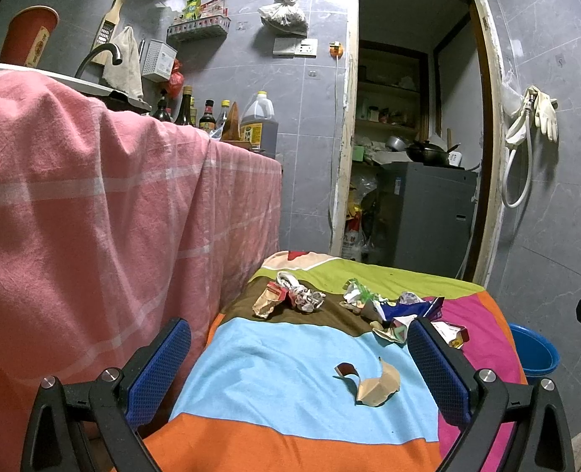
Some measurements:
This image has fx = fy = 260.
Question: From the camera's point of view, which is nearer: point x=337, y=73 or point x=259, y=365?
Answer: point x=259, y=365

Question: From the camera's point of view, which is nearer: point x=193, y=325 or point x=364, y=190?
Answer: point x=193, y=325

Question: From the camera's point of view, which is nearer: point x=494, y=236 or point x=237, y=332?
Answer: point x=237, y=332

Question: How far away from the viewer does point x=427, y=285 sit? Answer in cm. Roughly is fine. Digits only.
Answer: 47

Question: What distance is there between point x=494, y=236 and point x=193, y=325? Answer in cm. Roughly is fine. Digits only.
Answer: 119

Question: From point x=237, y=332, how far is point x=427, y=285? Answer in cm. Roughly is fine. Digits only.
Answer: 40

